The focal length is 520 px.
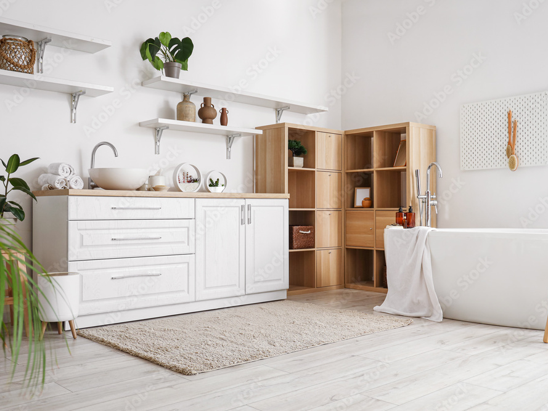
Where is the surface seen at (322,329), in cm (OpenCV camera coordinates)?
(29, 74, 311)

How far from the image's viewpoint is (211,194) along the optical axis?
12.2 feet

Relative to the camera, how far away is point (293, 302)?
13.5ft

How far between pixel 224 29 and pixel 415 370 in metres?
3.41

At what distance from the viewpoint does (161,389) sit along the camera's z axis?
2077mm

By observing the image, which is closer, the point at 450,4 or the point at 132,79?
the point at 132,79

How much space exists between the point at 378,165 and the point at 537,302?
1990 mm

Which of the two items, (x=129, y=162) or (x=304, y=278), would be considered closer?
(x=129, y=162)

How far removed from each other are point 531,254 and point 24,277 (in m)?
3.04

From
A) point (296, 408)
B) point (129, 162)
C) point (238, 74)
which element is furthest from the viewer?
point (238, 74)

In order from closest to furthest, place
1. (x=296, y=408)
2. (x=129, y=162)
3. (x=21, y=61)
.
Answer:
(x=296, y=408), (x=21, y=61), (x=129, y=162)

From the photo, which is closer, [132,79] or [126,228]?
[126,228]

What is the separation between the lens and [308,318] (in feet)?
11.3

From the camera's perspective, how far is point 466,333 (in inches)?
120

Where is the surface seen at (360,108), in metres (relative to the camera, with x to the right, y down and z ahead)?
(0.90, -1.02, 5.42)

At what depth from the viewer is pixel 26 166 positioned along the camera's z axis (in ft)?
11.3

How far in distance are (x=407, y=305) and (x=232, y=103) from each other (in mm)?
2322

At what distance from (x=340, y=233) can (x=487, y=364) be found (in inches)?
103

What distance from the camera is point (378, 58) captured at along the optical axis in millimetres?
5279

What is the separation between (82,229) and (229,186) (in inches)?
65.5

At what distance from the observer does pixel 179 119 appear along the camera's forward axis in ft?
13.6

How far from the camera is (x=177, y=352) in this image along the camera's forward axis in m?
2.58

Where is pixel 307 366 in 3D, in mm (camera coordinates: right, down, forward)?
(155, 739, 2371)
